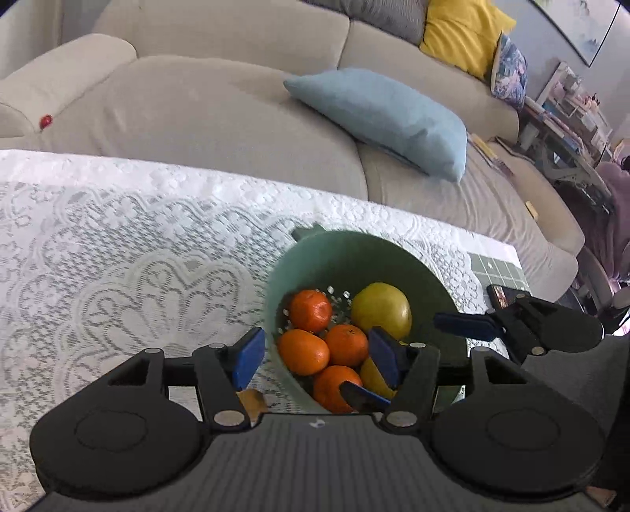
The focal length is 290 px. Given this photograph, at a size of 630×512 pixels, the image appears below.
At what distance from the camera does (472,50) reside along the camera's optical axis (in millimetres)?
881

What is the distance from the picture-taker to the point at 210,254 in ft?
1.051

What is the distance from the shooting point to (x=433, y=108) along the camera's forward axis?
2.043 feet

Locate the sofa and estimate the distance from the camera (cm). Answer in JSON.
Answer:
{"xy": [221, 118], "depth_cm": 50.0}

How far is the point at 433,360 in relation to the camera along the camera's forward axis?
89 millimetres

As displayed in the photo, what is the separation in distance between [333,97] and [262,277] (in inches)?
18.15

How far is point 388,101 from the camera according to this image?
576 millimetres

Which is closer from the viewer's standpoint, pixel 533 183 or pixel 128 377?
pixel 128 377

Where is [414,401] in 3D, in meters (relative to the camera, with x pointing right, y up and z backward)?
(0.024, -0.034, -0.064)

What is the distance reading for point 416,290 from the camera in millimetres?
308

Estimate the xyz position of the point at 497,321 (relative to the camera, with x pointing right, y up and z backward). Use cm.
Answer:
(11.7, -3.8, -16.1)

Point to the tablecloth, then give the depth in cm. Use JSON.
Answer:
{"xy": [118, 244], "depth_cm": 28.3}

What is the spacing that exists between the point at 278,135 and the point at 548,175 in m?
1.440

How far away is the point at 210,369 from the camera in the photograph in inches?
3.35

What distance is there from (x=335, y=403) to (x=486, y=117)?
4.600 feet

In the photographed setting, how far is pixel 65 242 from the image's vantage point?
0.837 ft

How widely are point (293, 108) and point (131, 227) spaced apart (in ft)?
1.527

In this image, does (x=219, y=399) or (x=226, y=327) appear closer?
(x=219, y=399)

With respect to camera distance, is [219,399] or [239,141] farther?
[239,141]
